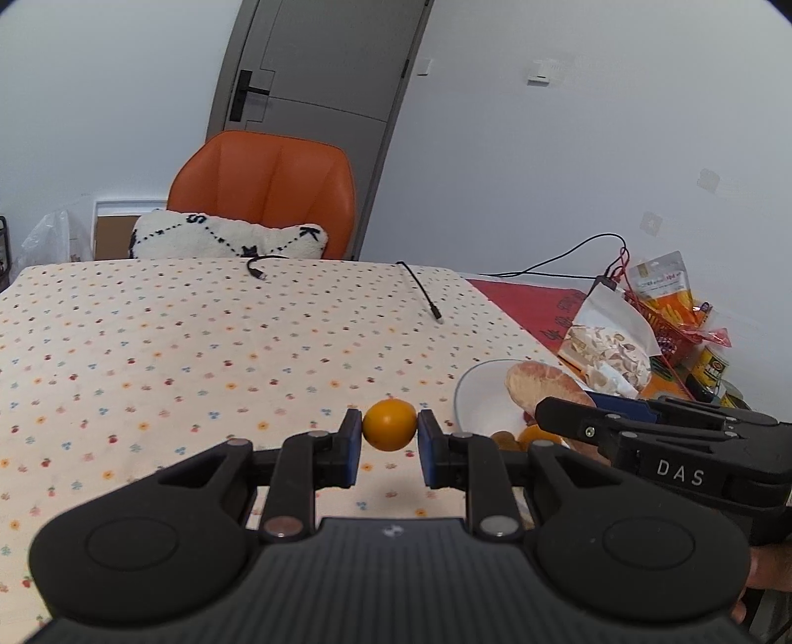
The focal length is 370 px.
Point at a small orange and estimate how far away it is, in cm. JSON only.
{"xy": [391, 419], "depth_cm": 14.6}
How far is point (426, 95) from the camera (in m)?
1.409
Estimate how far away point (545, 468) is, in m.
0.081
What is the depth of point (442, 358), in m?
0.393
